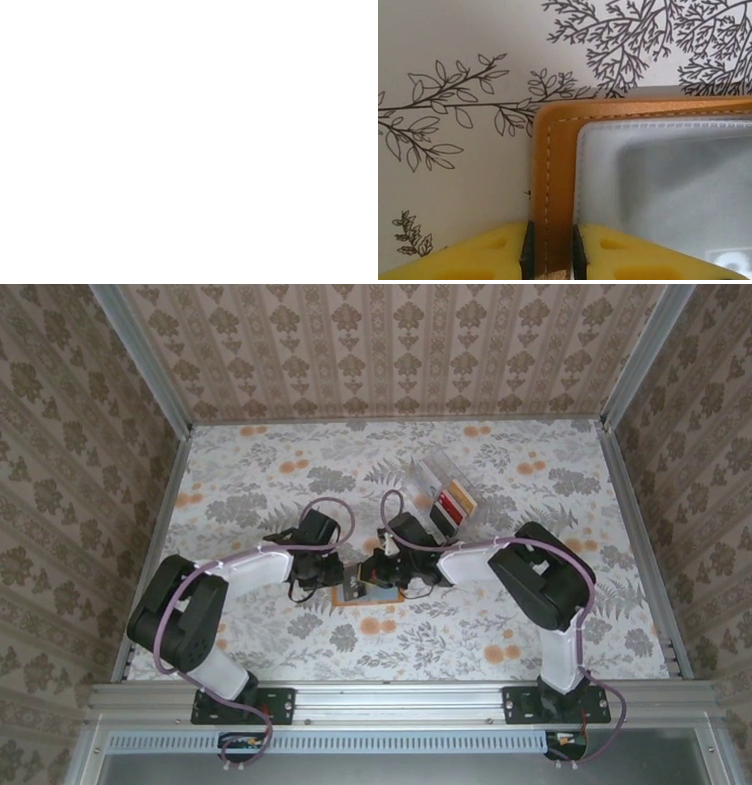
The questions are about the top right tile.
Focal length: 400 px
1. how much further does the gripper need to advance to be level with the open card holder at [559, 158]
~0.005 m
